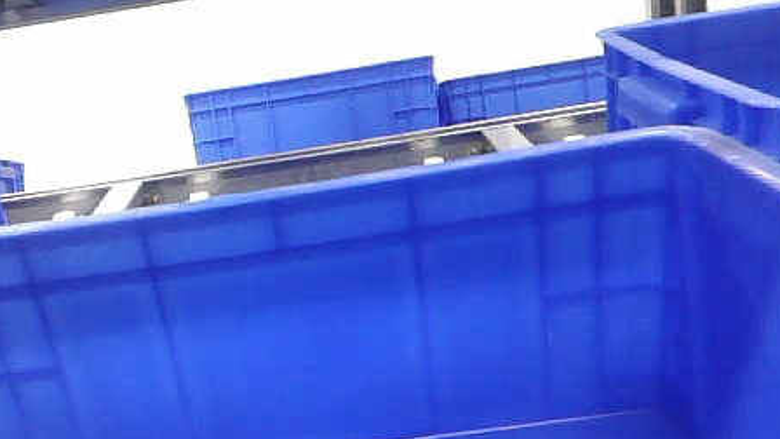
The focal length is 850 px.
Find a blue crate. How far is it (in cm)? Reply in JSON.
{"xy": [385, 98], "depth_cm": 132.7}
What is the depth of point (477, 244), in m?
0.43
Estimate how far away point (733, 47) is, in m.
0.69
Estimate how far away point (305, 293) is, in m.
0.44
